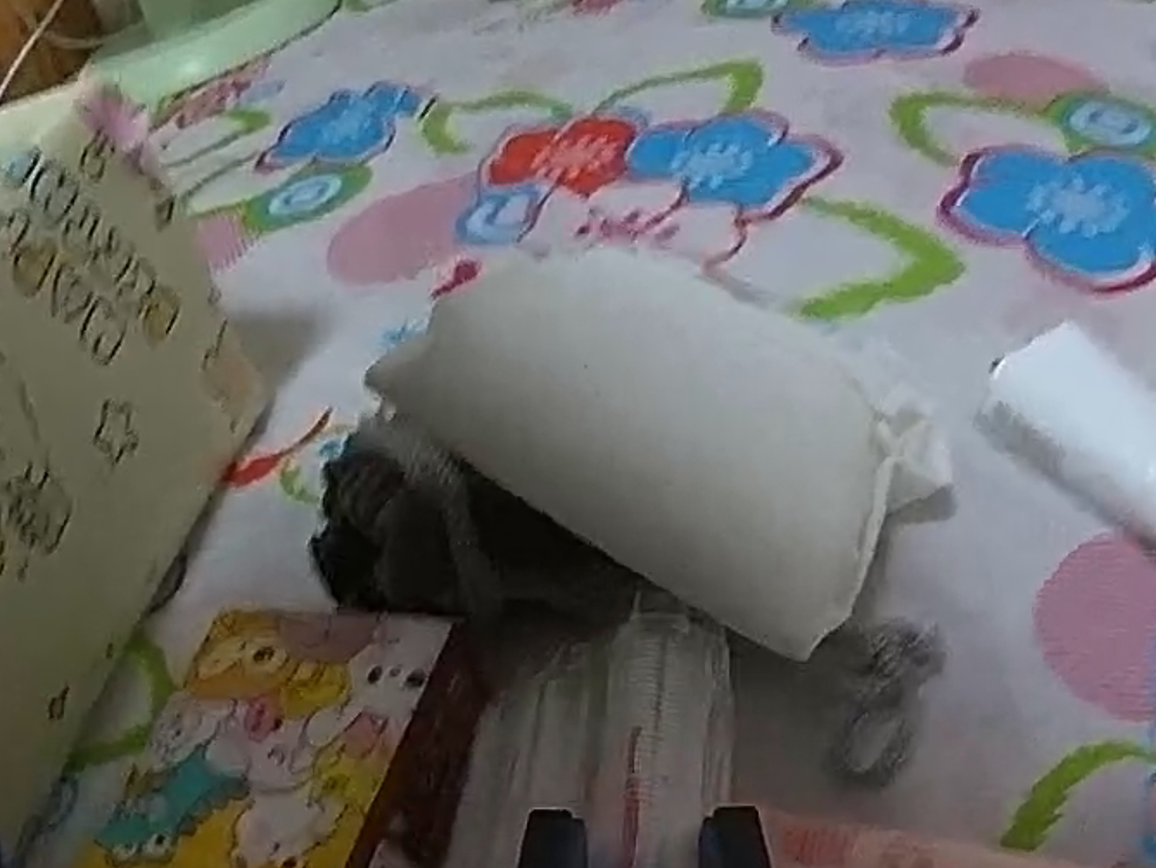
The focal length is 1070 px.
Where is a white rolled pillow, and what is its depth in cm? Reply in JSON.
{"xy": [664, 464], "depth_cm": 14.3}
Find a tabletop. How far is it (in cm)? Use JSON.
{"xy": [911, 327], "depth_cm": 24.1}
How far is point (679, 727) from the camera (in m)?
0.147
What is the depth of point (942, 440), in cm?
19.7
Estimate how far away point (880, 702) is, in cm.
17.3
